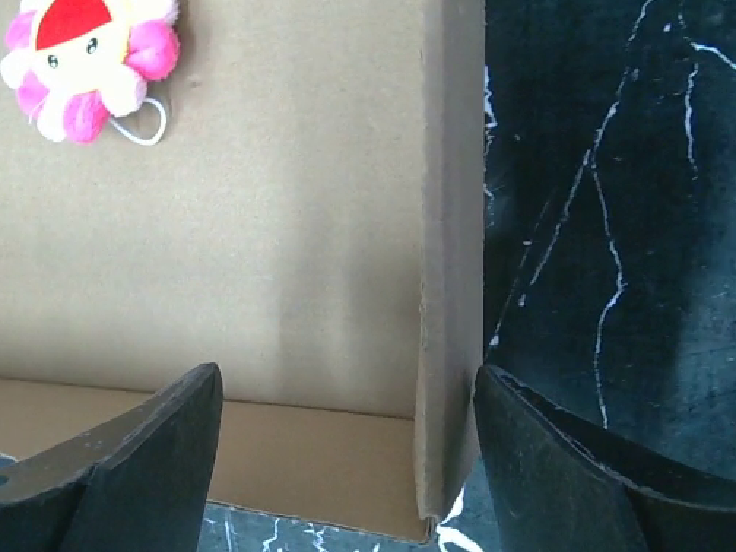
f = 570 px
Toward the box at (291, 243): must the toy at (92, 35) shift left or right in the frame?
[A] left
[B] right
[B]
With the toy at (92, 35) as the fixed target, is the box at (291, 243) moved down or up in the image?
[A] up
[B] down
[A]
